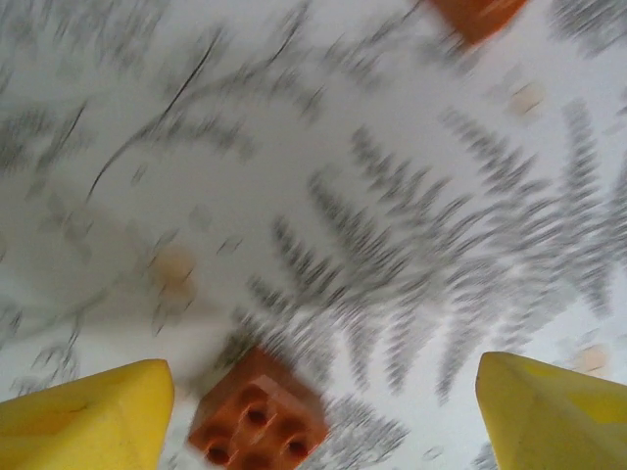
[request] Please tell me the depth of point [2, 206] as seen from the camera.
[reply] 11.2 cm.
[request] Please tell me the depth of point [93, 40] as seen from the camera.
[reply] 10.7 cm.
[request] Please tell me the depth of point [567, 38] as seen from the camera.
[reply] 12.1 cm.
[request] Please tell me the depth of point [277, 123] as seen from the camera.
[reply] 11.6 cm.
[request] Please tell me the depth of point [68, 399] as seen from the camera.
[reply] 7.2 cm.
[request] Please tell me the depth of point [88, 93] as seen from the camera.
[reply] 10.9 cm.
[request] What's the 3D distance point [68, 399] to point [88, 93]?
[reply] 8.4 cm.
